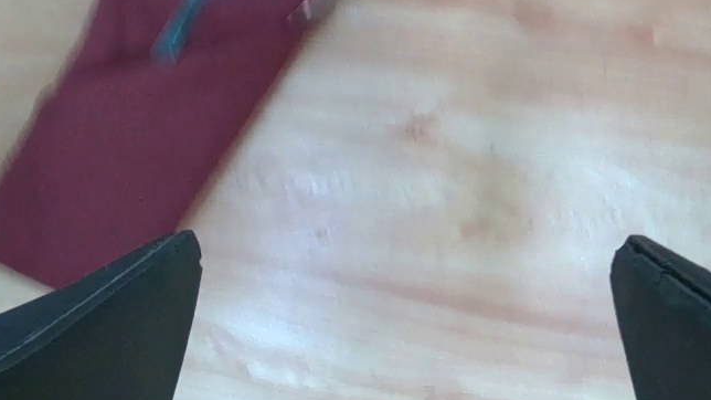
How far is the surface at (x=221, y=56) from the case @ (x=129, y=132)? A rough figure will do. -> It comes to 54 millimetres.
Compute the depth difference, the table @ (x=701, y=106) minus the surface at (x=22, y=359). A rough figure will do. -> Roughly 218 millimetres farther from the camera.
Please tell me the depth of the case @ (x=129, y=132) as seen from the camera. A rough figure will do. -> Roughly 332 millimetres from the viewpoint.
Please tell me the depth of the surface at (x=338, y=322) as seen from the camera. A rough figure will do. -> About 346 millimetres from the camera.
